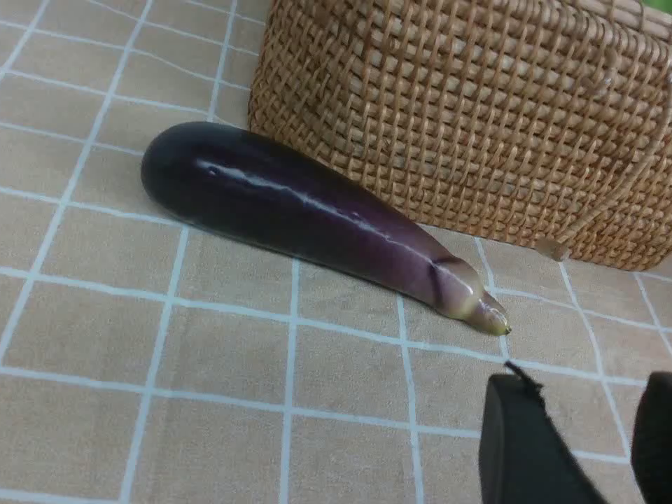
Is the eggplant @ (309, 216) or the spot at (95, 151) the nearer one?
the eggplant @ (309, 216)
